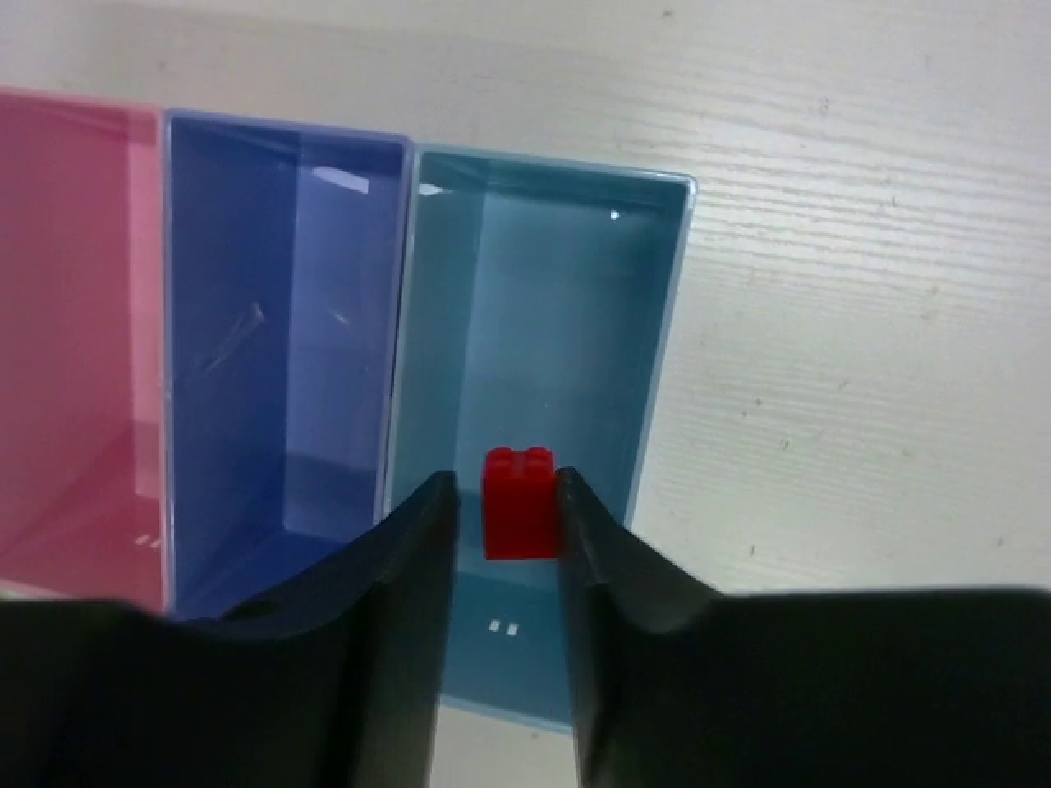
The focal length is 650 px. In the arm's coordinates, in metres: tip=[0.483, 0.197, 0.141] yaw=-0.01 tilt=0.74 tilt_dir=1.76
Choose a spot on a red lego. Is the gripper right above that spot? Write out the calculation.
Red lego: at (519, 496)
Spot straight below the gripper: (505, 482)
Error right in the picture ~ 0.005 m
Error up in the picture ~ 0.000 m
Picture right, in the arm's axes = (cos(yaw), sin(yaw)) = (cos(-0.01), sin(-0.01)) = (1.000, -0.010)
Picture up, in the arm's axes = (-sin(yaw), cos(yaw)) = (0.010, 1.000)
Move = error right * picture right + error up * picture up = 0.005 * (1.000, -0.010) + 0.000 * (0.010, 1.000) = (0.005, 0.000) m
Target = tip + move = (0.483, 0.197) + (0.005, 0.000) = (0.488, 0.197) m
Length of the move = sqrt(0.005**2 + 0.000**2) = 0.005 m
Lined up (within 0.02 m)? 0.005 < 0.02, so yes
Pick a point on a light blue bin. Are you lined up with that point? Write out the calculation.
Light blue bin: at (542, 261)
Spot straight below the gripper: (505, 482)
Error right in the picture ~ -0.007 m (measured parallel to the ground, though from here the point appears right of the landing spot)
Error up in the picture ~ 0.055 m
Picture right, in the arm's axes = (cos(yaw), sin(yaw)) = (cos(-0.01), sin(-0.01)) = (1.000, -0.010)
Picture up, in the arm's axes = (-sin(yaw), cos(yaw)) = (0.010, 1.000)
Move = error right * picture right + error up * picture up = -0.007 * (1.000, -0.010) + 0.055 * (0.010, 1.000) = (-0.006, 0.055) m
Target = tip + move = (0.483, 0.197) + (-0.006, 0.055) = (0.477, 0.252) m
Length of the move = sqrt((-0.006)**2 + 0.055**2) = 0.055 m
Lined up (within 0.02 m)? 0.055 >= 0.02, so no
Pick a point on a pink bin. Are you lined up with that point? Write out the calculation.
Pink bin: at (82, 394)
Spot straight below the gripper: (505, 482)
Error right in the picture ~ -0.189 m
Error up in the picture ~ 0.007 m
Picture right, in the arm's axes = (cos(yaw), sin(yaw)) = (cos(-0.01), sin(-0.01)) = (1.000, -0.010)
Picture up, in the arm's axes = (-sin(yaw), cos(yaw)) = (0.010, 1.000)
Move = error right * picture right + error up * picture up = -0.189 * (1.000, -0.010) + 0.007 * (0.010, 1.000) = (-0.189, 0.009) m
Target = tip + move = (0.483, 0.197) + (-0.189, 0.009) = (0.294, 0.206) m
Length of the move = sqrt((-0.189)**2 + 0.009**2) = 0.189 m
Lined up (within 0.02 m)? 0.189 >= 0.02, so no
